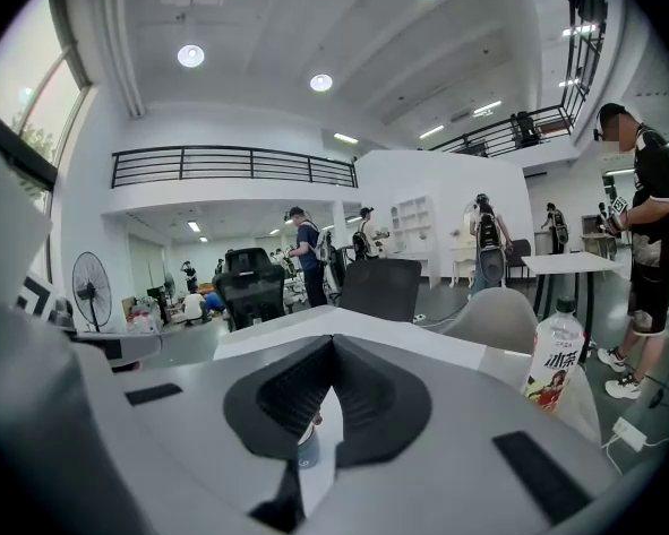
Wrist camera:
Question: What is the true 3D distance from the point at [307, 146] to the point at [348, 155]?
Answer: 5.3 feet

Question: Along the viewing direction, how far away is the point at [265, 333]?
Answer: 2.2 feet

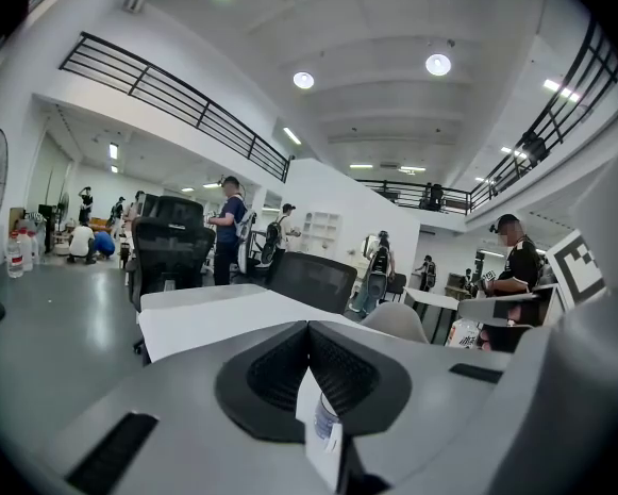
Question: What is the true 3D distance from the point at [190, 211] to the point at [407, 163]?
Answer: 25.0 feet

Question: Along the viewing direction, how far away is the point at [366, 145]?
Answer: 17.9 feet

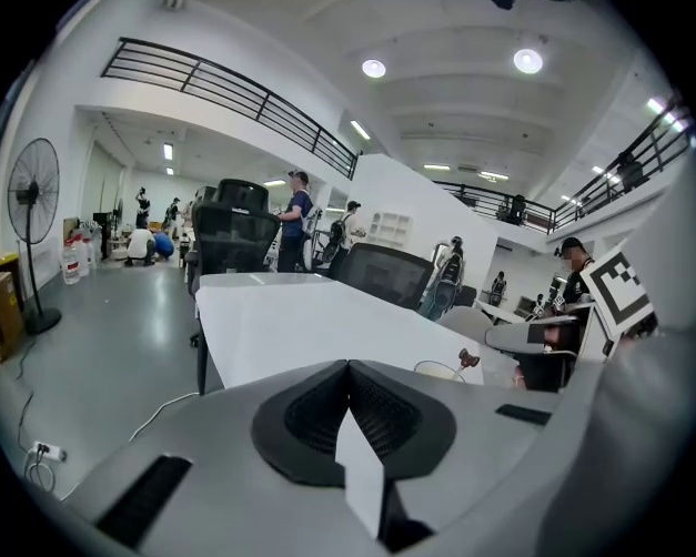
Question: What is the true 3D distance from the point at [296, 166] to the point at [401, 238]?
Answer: 8.3 feet

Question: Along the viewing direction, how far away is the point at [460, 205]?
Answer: 8.9 feet

